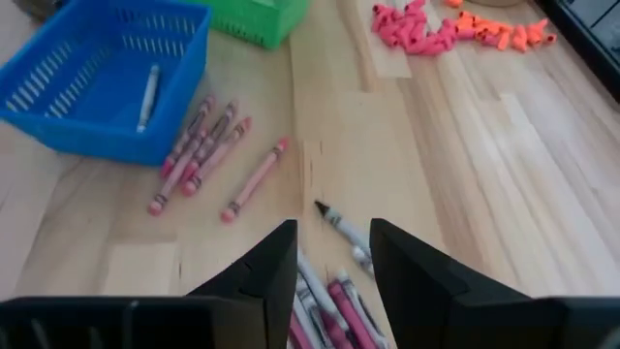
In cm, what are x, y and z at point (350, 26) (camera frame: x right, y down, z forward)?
(5.1, -18.4, 38.6)

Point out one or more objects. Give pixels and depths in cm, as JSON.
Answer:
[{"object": "blue tray", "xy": [108, 78], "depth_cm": 29.0}, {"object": "grey crayon", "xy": [340, 228], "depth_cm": 23.8}]

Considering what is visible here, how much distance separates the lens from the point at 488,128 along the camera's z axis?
12.60 inches

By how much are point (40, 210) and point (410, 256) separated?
259 mm

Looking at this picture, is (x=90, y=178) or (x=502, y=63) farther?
(x=502, y=63)

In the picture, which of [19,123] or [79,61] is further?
[79,61]

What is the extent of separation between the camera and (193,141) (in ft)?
0.851

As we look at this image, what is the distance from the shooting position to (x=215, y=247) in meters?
0.222

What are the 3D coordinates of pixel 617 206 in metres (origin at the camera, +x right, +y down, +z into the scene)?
(0.282, 0.028, 0.285)

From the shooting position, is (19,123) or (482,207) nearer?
(19,123)

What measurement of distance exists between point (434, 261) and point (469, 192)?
0.230 metres

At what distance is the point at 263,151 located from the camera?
0.271 meters

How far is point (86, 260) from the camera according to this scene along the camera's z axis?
0.679 ft

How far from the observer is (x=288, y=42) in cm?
35.5

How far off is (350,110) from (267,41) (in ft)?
0.384

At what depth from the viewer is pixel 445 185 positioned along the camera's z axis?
27.5 cm

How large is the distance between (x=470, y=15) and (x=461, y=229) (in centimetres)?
31.5

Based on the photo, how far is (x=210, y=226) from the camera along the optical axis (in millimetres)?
230
